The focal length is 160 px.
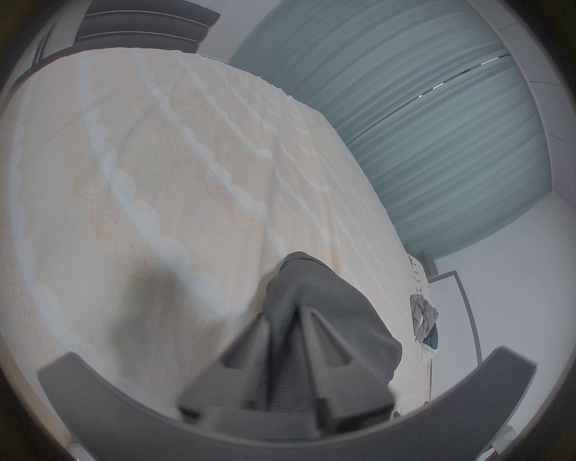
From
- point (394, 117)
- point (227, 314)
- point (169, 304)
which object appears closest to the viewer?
point (169, 304)

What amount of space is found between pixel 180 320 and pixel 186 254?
0.038m

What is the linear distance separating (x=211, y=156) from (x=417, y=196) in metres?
1.742

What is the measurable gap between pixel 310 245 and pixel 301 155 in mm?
182

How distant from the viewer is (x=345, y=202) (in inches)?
13.85

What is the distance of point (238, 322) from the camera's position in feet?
0.292

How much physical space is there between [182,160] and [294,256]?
0.426 ft

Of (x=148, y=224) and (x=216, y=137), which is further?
(x=216, y=137)

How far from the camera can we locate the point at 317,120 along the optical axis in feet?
2.233

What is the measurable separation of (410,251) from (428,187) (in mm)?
772

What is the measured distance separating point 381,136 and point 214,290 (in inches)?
62.56

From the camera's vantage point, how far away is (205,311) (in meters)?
0.078

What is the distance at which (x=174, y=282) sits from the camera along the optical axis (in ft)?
0.237

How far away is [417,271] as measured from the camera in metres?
1.134

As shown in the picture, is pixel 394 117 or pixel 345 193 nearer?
pixel 345 193

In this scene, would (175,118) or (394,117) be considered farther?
(394,117)

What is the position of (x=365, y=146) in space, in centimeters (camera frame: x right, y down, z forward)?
(70.5, -75.5, 120.9)

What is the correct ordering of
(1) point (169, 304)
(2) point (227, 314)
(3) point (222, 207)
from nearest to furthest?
(1) point (169, 304) → (2) point (227, 314) → (3) point (222, 207)

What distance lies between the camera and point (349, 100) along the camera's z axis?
3.432 ft

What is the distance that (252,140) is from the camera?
18.2 cm

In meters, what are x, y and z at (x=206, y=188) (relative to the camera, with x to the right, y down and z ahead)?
(-0.063, -0.032, 0.110)

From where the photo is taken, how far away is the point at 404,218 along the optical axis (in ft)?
4.542

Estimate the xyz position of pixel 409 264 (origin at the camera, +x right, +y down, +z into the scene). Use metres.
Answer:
(1.004, 0.281, 1.070)
